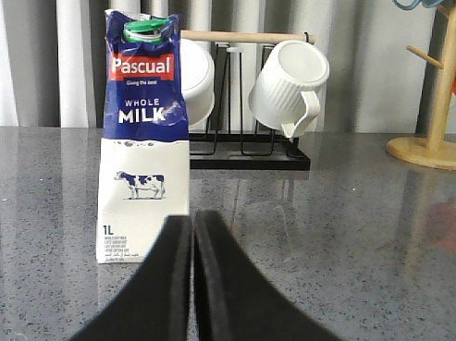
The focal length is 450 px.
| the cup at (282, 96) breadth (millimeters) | 83 |
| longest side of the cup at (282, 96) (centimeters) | 12.0 |
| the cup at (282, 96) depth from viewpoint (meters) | 0.565 |
